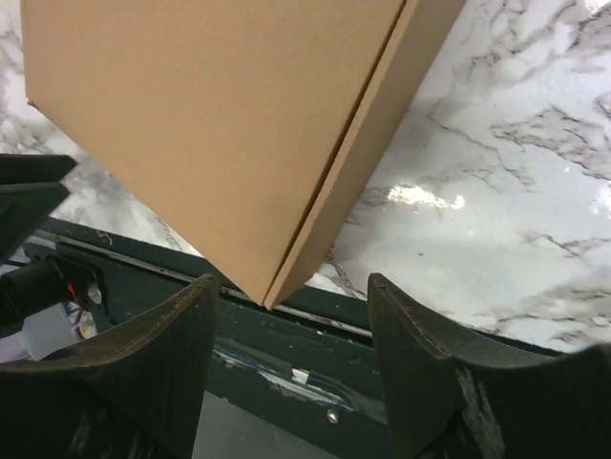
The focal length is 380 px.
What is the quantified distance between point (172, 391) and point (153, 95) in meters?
0.179

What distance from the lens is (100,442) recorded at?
0.066m

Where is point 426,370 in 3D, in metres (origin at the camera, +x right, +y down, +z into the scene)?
(0.024, 0.028, 0.074)

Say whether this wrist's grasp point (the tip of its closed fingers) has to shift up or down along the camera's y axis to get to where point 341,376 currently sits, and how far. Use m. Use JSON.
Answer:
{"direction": "down", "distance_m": 0.093}

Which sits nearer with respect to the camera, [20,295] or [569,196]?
[569,196]

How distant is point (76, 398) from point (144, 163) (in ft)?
0.678

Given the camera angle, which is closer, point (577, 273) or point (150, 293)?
point (577, 273)

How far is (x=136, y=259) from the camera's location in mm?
407

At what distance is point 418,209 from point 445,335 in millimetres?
141

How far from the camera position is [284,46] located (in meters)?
0.164

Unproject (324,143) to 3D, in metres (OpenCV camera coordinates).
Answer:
(0.007, -0.039, 0.166)

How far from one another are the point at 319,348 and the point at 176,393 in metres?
0.210

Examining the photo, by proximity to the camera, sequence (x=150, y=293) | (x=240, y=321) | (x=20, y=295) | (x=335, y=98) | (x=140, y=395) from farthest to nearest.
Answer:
1. (x=20, y=295)
2. (x=150, y=293)
3. (x=240, y=321)
4. (x=335, y=98)
5. (x=140, y=395)

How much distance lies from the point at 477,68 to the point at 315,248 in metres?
0.123

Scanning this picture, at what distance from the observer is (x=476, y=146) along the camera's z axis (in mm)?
189

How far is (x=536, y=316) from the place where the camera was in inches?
7.85

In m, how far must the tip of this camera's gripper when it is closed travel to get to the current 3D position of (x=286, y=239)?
0.048

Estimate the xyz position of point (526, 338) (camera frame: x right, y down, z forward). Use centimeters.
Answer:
(12.1, 5.9, 20.6)

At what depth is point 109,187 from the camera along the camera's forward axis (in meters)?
0.386

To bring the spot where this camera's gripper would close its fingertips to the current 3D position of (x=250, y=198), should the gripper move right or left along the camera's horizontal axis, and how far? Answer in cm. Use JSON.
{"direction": "left", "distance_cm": 2.4}

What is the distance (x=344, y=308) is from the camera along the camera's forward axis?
27.1 cm

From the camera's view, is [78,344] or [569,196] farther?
[569,196]

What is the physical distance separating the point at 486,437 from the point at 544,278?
0.165m

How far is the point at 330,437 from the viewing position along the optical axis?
321mm

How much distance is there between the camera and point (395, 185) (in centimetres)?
21.9

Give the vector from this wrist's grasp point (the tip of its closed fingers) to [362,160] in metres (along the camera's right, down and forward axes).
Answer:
(0.034, -0.056, 0.041)

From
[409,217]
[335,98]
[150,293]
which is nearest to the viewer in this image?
[335,98]
